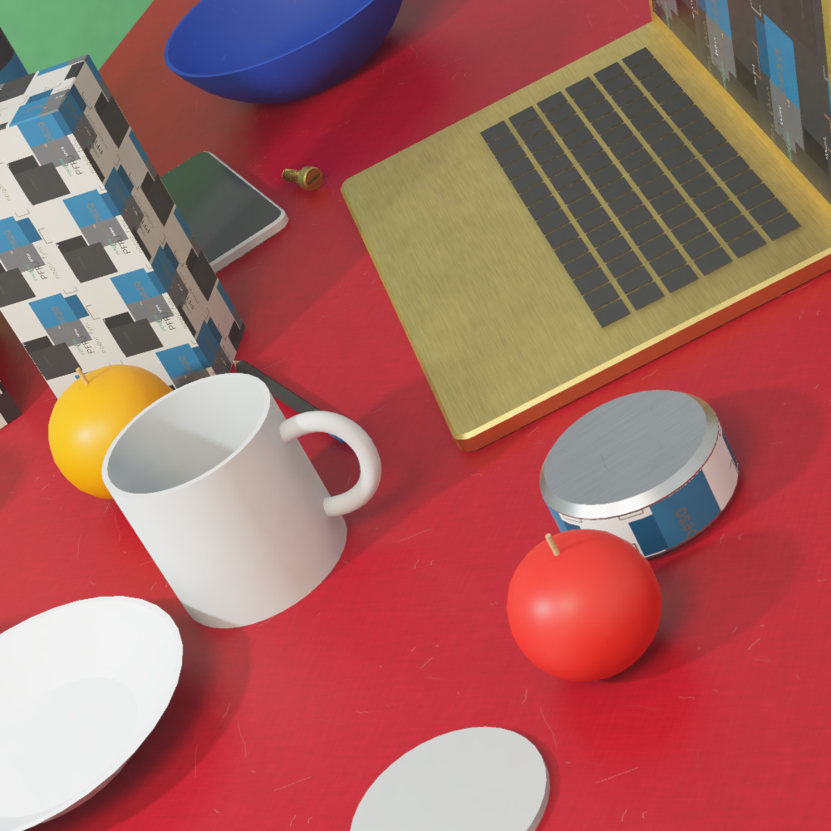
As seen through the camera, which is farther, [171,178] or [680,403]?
[171,178]

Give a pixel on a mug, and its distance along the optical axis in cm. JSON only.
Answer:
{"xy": [239, 508], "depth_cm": 105.7}

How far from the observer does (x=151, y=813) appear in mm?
1010

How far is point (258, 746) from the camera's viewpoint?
3.330ft

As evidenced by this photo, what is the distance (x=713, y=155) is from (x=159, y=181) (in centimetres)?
30.5

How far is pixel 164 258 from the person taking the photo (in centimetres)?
125.2

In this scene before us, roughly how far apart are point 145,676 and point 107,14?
132.8 cm

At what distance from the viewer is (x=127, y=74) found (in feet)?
5.643

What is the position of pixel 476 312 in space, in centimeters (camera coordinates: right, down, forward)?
(3.2, -5.5, 120.5)

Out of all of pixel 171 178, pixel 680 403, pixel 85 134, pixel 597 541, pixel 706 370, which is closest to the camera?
pixel 597 541

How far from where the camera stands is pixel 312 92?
153.0cm

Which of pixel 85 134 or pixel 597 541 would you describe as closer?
pixel 597 541

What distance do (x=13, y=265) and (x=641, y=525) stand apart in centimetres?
43.3

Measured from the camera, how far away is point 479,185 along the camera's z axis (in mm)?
1315

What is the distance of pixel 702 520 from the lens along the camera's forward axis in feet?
3.256

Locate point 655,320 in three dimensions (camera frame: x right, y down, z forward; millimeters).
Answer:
(118, -47, 1126)

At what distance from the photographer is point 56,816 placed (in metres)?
1.027

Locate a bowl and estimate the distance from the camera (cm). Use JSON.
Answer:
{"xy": [271, 36], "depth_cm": 162.2}

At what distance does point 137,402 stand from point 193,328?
0.085 metres
